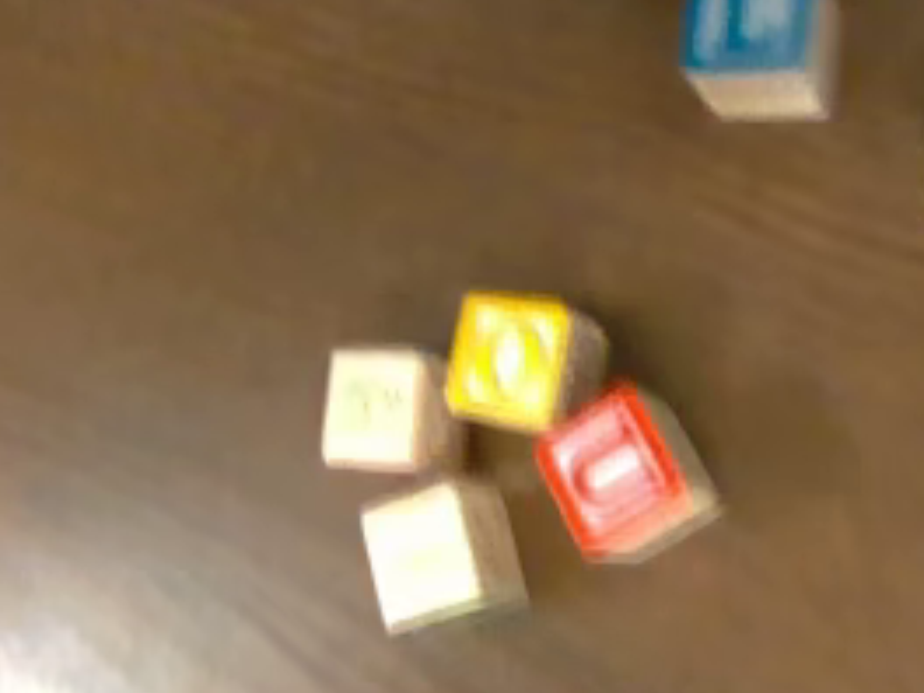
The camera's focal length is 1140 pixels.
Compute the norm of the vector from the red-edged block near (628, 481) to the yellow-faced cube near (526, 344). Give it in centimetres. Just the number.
4.5
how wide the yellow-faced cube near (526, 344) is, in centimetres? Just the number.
4.0
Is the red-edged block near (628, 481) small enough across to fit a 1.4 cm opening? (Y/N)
N
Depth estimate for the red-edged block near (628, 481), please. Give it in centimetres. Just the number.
27.6
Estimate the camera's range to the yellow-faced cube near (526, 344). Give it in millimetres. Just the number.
297
